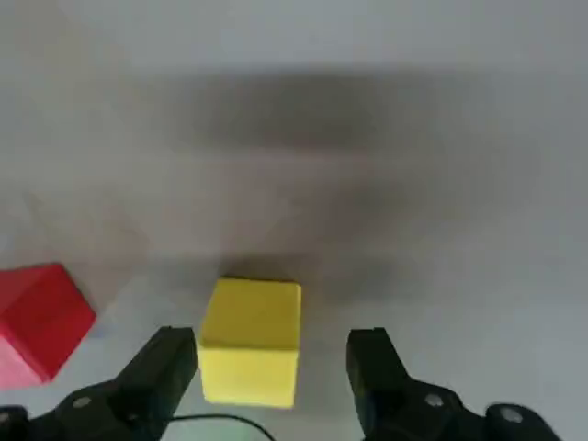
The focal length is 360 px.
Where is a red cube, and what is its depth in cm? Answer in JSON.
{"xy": [39, 322], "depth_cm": 19.0}
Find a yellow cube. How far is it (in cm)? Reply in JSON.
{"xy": [249, 340], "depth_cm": 16.9}
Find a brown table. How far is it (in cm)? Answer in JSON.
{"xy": [441, 137], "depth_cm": 16.2}
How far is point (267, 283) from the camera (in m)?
0.20
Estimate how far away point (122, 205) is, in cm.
18.8
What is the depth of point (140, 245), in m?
0.20
